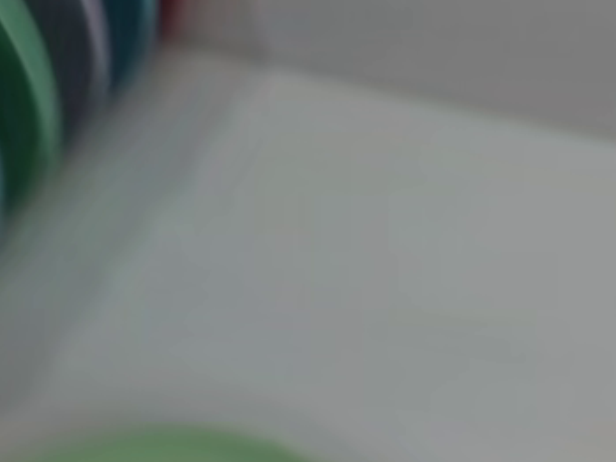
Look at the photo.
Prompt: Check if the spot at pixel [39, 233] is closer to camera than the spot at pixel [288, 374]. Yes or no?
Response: No.

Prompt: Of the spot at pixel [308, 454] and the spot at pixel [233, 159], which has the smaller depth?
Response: The spot at pixel [308, 454].

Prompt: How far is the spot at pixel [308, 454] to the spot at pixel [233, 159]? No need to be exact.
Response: 16 centimetres.

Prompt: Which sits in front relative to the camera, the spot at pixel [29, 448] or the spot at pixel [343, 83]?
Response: The spot at pixel [29, 448].

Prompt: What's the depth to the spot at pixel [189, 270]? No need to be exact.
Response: 47 centimetres.

